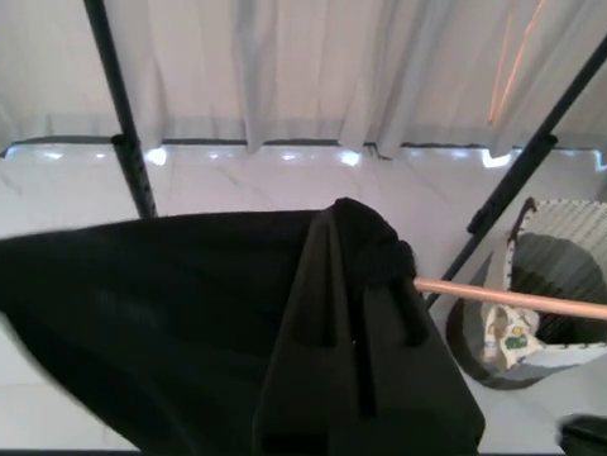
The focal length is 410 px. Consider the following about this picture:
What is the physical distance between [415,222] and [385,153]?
329 millimetres

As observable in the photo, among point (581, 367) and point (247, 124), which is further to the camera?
point (247, 124)

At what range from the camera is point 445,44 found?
1381 mm

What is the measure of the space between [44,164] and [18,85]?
0.27 m

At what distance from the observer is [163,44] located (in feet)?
4.38

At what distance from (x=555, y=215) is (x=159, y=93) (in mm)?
1320

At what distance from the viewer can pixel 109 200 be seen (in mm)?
1433

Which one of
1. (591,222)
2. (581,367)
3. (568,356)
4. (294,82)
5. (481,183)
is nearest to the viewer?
(568,356)

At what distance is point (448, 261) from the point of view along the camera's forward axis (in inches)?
56.58

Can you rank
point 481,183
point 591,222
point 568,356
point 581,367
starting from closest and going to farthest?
1. point 568,356
2. point 591,222
3. point 581,367
4. point 481,183

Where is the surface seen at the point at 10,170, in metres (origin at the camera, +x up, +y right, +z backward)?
(0.204, -1.034, -1.452)

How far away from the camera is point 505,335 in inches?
30.84

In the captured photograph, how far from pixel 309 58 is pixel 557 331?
3.849 ft

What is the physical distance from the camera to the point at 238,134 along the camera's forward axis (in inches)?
63.69

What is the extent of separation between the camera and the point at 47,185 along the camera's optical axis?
1.44m

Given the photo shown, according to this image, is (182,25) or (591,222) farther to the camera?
(182,25)

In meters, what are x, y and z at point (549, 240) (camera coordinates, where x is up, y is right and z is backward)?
(-0.034, 0.701, -1.157)

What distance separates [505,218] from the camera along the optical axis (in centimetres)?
156.7

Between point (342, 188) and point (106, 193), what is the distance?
85.4 centimetres

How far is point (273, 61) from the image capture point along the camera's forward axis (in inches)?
55.97

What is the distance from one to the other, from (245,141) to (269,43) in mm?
397

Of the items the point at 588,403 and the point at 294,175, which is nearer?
the point at 588,403

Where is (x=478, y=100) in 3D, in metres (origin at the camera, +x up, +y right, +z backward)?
(0.499, 0.688, -1.599)
